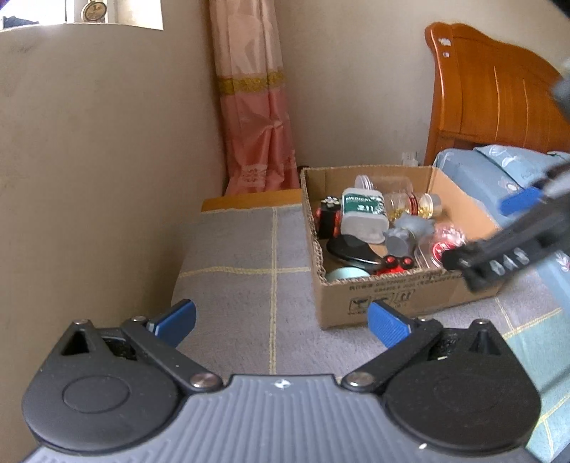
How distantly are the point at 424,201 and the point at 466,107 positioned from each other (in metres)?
0.924

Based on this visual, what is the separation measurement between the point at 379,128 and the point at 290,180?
53.5cm

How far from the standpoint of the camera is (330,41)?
88.0 cm

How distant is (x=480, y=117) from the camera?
34.11 inches

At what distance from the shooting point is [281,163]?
90.5 centimetres

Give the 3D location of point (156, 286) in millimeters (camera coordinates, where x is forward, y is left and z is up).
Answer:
(384, 199, -75)

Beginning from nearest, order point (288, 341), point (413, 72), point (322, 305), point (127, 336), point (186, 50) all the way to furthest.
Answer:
point (127, 336), point (322, 305), point (288, 341), point (186, 50), point (413, 72)

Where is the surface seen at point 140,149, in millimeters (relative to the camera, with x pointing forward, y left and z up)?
(348, 217, 137)

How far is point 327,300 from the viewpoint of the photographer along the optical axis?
23.3 cm

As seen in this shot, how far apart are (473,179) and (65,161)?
3.540ft

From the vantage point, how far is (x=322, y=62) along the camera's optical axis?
93.9cm

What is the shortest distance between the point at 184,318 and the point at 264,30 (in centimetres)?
81.0

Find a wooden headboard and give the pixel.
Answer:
(495, 93)

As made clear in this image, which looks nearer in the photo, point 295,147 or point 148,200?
point 148,200

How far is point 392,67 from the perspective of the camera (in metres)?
0.934

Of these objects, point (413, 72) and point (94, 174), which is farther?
point (413, 72)

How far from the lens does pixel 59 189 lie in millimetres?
184

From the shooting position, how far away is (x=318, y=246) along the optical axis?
255 mm
